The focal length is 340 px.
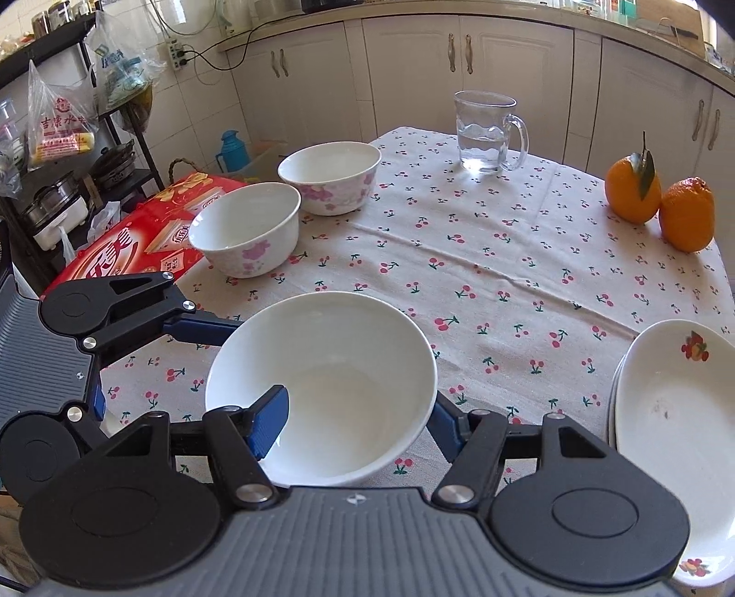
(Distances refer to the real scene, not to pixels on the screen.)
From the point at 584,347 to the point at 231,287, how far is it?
301 millimetres

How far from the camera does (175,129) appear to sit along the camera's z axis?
1326 millimetres

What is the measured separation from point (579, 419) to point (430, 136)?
1.533ft

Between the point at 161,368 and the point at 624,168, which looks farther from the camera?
the point at 624,168

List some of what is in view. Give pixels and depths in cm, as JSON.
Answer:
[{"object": "red package", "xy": [138, 248], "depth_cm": 44.3}]

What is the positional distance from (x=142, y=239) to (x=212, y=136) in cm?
138.6

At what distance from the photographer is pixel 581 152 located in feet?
2.72

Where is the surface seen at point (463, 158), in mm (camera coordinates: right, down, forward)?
(141, -205, 399)

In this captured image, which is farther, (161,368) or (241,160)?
(241,160)

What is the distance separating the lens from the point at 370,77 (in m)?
1.08

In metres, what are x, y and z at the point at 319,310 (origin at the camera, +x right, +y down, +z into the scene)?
(-0.019, -0.003, 0.173)

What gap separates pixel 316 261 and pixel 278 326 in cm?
14.6

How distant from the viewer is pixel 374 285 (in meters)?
0.28

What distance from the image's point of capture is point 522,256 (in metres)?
0.28

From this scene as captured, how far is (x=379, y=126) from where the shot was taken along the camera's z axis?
4.058 feet

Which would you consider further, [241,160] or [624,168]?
[241,160]

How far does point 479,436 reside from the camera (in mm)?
83

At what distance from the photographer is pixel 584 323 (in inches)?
8.85
